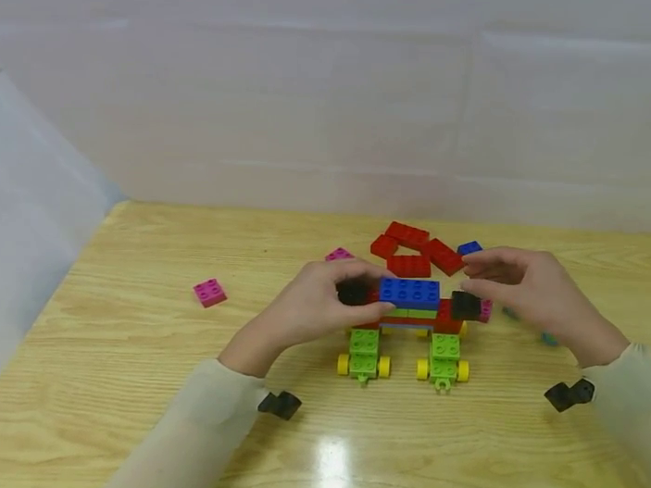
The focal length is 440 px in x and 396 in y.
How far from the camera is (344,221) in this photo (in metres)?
0.703

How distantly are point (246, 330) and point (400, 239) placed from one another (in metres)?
0.309

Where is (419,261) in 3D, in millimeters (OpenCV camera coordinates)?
(134, 27, 620)

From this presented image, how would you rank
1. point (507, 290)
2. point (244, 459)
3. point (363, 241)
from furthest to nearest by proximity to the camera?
point (363, 241) > point (244, 459) > point (507, 290)

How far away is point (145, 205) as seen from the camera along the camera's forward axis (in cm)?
76.0

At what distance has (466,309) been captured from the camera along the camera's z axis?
1.515 feet

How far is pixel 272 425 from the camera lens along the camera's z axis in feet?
1.630

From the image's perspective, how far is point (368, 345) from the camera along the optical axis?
0.493 m

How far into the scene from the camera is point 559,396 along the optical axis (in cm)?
40.6

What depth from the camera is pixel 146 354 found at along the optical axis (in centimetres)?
57.7

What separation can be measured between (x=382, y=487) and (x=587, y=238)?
496mm

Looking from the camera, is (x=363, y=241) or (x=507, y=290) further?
(x=363, y=241)

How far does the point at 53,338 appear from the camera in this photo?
60.7 centimetres

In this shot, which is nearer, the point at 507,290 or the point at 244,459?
the point at 507,290

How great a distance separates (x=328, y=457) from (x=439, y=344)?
0.180 meters

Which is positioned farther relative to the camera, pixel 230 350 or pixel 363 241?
pixel 363 241

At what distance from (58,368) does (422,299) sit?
0.446 meters

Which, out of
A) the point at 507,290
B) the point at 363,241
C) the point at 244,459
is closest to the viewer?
the point at 507,290

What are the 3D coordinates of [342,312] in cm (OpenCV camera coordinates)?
(1.7, 7.4, 43.1)

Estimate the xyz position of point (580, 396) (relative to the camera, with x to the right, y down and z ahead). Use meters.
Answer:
(0.241, 0.159, 0.375)

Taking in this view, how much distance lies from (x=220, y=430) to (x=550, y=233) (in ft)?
1.761

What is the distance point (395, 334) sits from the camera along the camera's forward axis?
1.852 feet

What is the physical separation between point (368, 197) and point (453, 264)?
169mm
